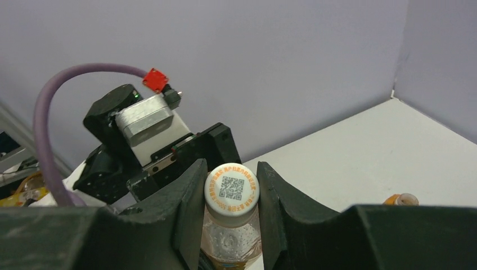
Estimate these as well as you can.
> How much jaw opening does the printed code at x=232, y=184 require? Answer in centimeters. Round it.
1
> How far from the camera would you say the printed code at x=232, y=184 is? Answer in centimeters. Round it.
13
